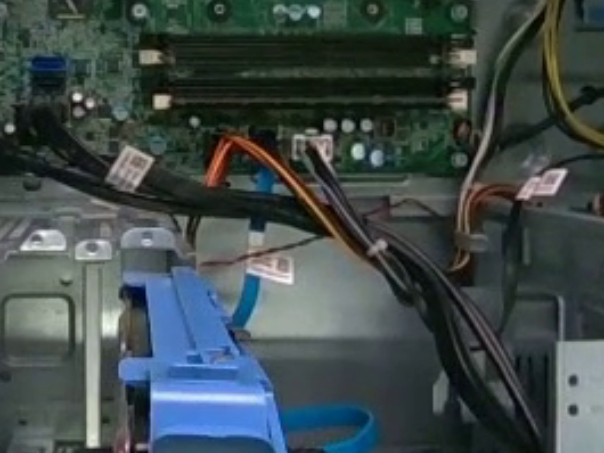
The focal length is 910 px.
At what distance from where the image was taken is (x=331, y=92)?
444mm

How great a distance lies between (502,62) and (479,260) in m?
0.100

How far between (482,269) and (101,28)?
0.212 metres

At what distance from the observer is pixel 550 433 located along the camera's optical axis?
1.095ft

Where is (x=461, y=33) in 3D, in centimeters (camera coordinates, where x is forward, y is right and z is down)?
(46.2, 7.8, -9.7)

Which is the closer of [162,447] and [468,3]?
[162,447]

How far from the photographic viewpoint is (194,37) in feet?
1.404

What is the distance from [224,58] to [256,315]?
0.134 m

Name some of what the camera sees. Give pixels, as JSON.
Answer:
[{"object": "blue flat cable", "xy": [358, 435]}]

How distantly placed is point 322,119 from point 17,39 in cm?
15.3

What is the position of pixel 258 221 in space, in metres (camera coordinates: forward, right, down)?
(0.406, -0.020, -0.002)

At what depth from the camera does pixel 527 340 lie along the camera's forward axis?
1.393 ft

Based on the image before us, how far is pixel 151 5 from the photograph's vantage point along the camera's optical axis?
42.8cm

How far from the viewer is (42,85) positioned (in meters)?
0.417

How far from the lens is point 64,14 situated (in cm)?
41.8

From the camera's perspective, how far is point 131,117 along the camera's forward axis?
42.8cm

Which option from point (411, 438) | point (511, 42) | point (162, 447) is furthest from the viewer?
point (411, 438)

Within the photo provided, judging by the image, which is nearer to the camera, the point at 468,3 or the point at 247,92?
the point at 247,92
